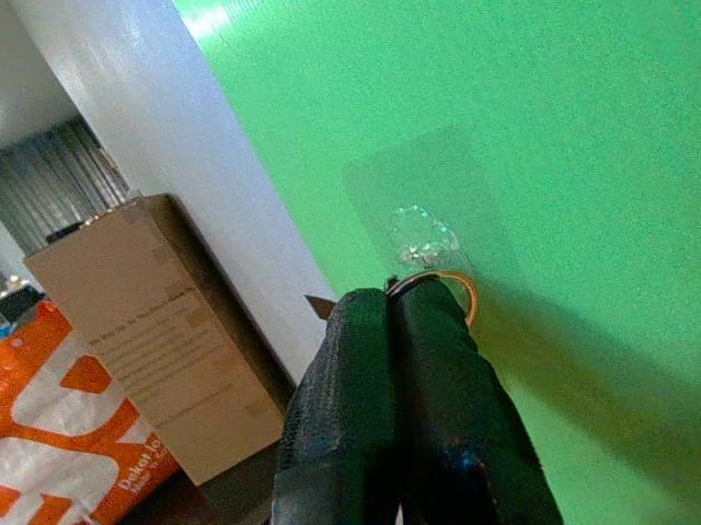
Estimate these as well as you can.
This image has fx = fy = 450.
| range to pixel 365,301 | 8.6 centimeters |
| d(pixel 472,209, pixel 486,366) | 3.3 centimeters |
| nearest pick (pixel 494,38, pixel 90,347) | pixel 494,38 |
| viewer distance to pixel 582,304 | 8.0 centimeters |
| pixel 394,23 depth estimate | 7.8 centimeters |
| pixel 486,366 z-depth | 7.1 centimeters |
